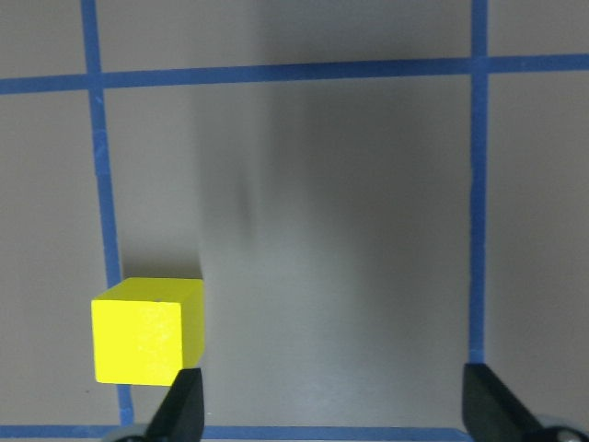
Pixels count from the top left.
Does the TCP fall short of the yellow block at pixel 148,319 after 16 cm along its heading? Answer in JSON.
=> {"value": false}
Which way to the yellow block at pixel 148,319 from the tool tip, left or right? Answer in JSON.
=> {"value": "left"}
